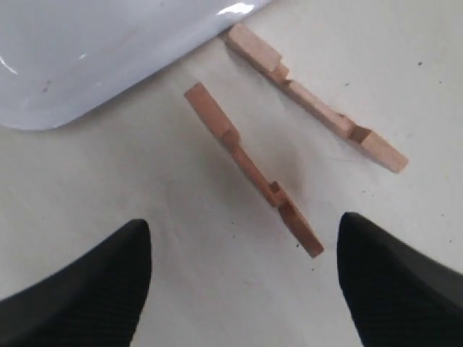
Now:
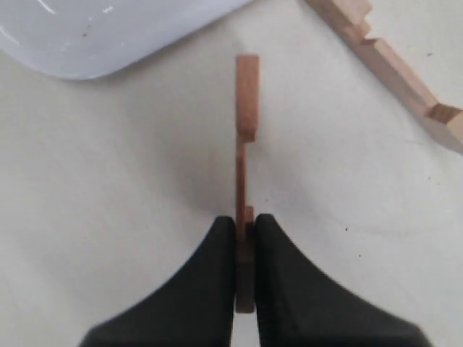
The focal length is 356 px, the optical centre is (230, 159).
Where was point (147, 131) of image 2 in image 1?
[108, 170]
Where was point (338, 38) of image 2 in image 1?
[268, 78]
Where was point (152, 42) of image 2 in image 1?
[106, 92]
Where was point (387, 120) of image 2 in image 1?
[319, 143]
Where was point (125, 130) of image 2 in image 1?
[87, 171]
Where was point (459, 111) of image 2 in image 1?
[370, 132]
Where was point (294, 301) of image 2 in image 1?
on the gripper
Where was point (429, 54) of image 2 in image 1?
[346, 86]
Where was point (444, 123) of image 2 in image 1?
[359, 143]
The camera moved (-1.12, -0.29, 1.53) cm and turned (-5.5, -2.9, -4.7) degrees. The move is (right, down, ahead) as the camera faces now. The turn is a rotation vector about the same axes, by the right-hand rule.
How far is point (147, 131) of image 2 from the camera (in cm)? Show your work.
In image 1: (108, 170)
Lens distortion: small
With the camera's turn undone = (108, 170) rotated by (5.5, 2.9, 4.7) degrees = (128, 127)
Parallax in x = 128 - 147 = -19 px
Pixels from centre = 128 - 230 = -102 px
Depth = (focal length * move right - pixels from centre * move ahead) / parallax = (356 * (-1.12) - (-102) * 1.53) / (-19) = (-398.72 - (-156.06)) / (-19) = -242.66 / (-19) = 12.8 cm
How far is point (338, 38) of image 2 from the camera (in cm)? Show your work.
In image 1: (268, 78)
Lens distortion: small
With the camera's turn undone = (268, 78) rotated by (5.5, 2.9, 4.7) degrees = (296, 45)
Parallax in x = 296 - 338 = -42 px
Pixels from centre = 296 - 230 = 66 px
Depth = (focal length * move right - pixels from centre * move ahead) / parallax = (356 * (-1.12) - 66 * 1.53) / (-42) = (-398.72 - 100.98) / (-42) = -499.7 / (-42) = 11.9 cm
